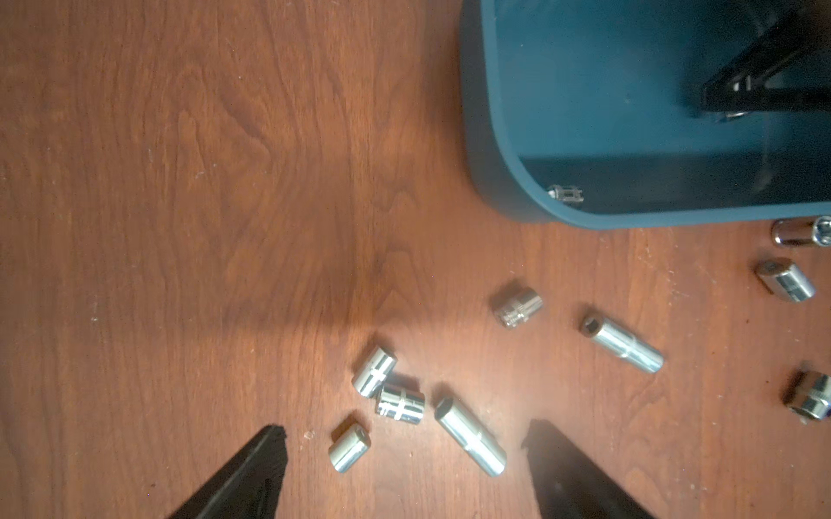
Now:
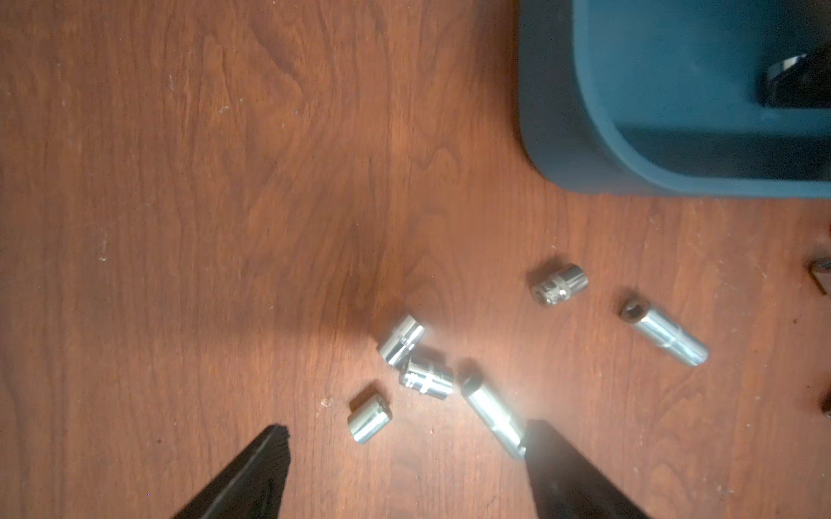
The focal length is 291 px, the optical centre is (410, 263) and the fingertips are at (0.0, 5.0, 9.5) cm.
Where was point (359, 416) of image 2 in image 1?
[339, 446]
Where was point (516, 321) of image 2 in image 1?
[483, 344]
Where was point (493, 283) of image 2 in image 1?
[458, 310]
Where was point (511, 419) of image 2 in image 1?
[483, 437]
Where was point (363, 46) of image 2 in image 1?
[322, 108]
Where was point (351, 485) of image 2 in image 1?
[337, 512]
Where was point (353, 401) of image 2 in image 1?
[334, 432]
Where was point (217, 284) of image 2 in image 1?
[200, 333]
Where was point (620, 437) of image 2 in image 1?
[592, 445]
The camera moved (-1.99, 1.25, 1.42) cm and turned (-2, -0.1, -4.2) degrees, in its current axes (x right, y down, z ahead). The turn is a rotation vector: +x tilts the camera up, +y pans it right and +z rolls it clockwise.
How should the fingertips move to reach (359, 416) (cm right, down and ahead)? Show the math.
In image 1: (339, 446)
Lens distortion: small
Corrected for the turn = (339, 446) rotated by (2, 0.1, 4.2) degrees = (328, 427)
Shift in x = 328 − 359 = -31 px
Pixels from centre = 328 − 410 = -82 px
Depth = (focal length × move right − pixels from centre × move ahead) ÷ shift = (291 × (-1.99) − (-82) × 1.42) ÷ (-31) = (-579.09 − (-116.44)) ÷ (-31) = -462.65 ÷ (-31) = 14.9 cm
Right of the camera ≈ -2.6 cm
Down from the camera ≈ 7.3 cm
Offset = (right, down, depth) − fingertips = (-2.6, 7.3, 14.9) − (0.0, 5.0, 9.5) = (-2.6, 2.3, 5.4) cm
Is that point where the fingertips would close? no
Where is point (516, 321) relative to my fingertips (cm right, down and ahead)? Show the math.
In image 1: (483, 344)
Lens distortion: small
Corrected for the turn = (483, 344) rotated by (2, 0.1, 4.2) degrees = (477, 338)
Shift in x = 477 − 516 = -39 px
Pixels from centre = 477 − 410 = 67 px
Depth = (focal length × move right − pixels from centre × move ahead) ÷ shift = (291 × (-1.99) − 67 × 1.42) ÷ (-39) = (-579.09 − 95.14) ÷ (-39) = -674.23 ÷ (-39) = 17.3 cm
Right of the camera ≈ 6.3 cm
Down from the camera ≈ 3.2 cm
Offset = (right, down, depth) − fingertips = (6.3, 3.2, 17.3) − (0.0, 5.0, 9.5) = (6.3, -1.8, 7.8) cm
Is that point where the fingertips would close? no
